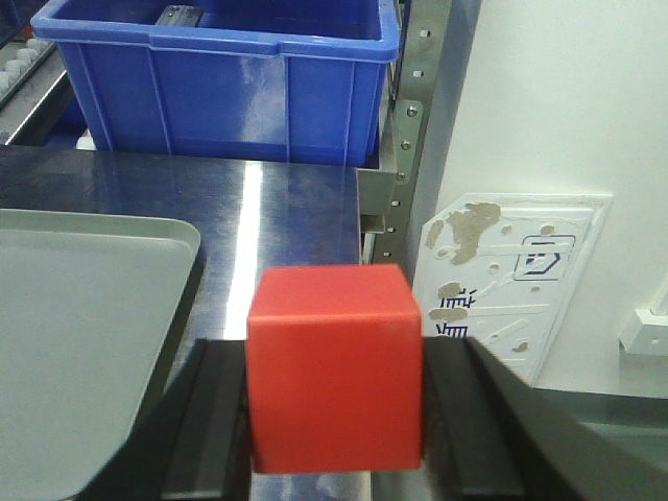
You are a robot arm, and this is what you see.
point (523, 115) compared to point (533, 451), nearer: point (533, 451)
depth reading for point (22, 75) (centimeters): 74.5
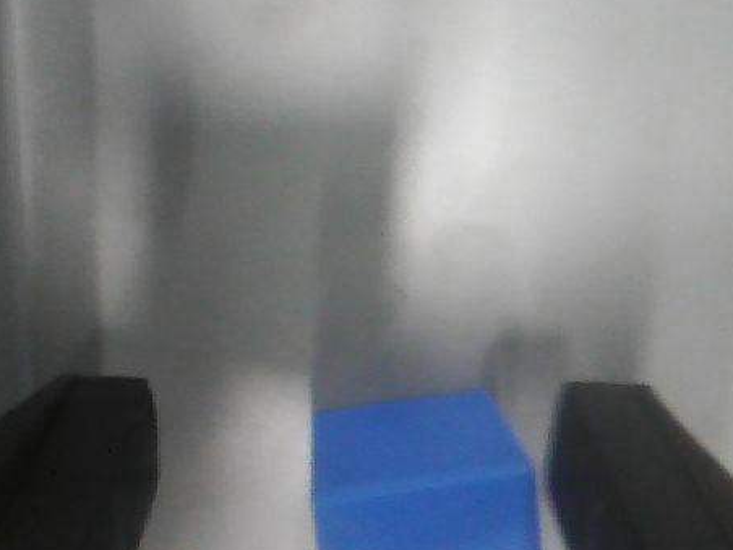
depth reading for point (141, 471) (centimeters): 11.1
